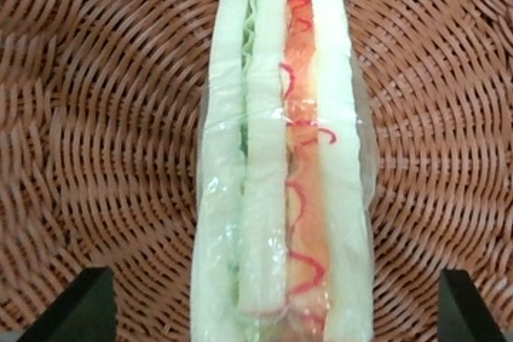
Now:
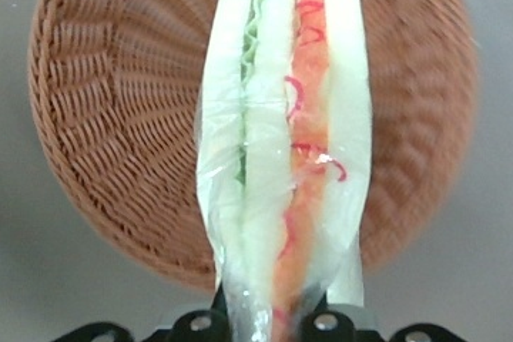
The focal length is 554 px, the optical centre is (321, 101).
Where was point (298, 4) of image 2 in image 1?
moved
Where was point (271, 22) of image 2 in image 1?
moved
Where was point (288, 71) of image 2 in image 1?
moved
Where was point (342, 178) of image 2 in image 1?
moved
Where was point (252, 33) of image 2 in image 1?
moved
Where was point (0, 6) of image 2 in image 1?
out of view
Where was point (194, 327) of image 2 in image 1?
on the gripper
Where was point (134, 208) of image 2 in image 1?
out of view
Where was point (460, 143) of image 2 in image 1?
out of view
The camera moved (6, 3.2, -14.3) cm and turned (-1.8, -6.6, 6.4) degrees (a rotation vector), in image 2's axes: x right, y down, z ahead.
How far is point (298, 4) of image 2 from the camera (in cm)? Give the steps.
In image 1: it moved, so can't triangulate
Depth ≈ 18.0 cm
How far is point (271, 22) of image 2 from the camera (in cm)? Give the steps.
In image 1: it moved, so can't triangulate
Depth ≈ 17.7 cm
